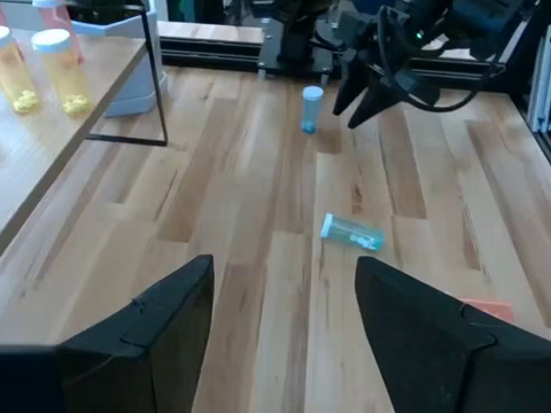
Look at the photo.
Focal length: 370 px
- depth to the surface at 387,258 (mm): 399
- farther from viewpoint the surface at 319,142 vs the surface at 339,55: surface at 339,55
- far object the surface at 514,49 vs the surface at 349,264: surface at 514,49
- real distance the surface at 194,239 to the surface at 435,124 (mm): 401
